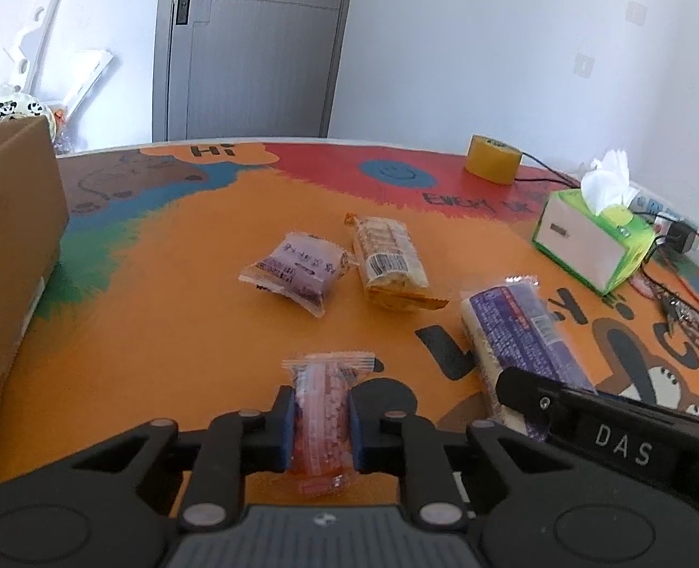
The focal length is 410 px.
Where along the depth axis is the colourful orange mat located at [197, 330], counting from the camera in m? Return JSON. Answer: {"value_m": 0.200}
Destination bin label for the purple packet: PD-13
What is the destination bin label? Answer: The label is PD-13.
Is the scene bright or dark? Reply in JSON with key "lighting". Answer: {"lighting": "bright"}
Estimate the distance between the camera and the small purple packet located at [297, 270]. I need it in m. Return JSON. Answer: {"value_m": 0.219}
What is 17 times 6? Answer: 17 times 6 is 102.
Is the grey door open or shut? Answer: The grey door is shut.
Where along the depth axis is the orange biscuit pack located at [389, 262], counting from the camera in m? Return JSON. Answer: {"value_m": 0.238}
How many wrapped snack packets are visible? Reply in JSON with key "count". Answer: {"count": 4}
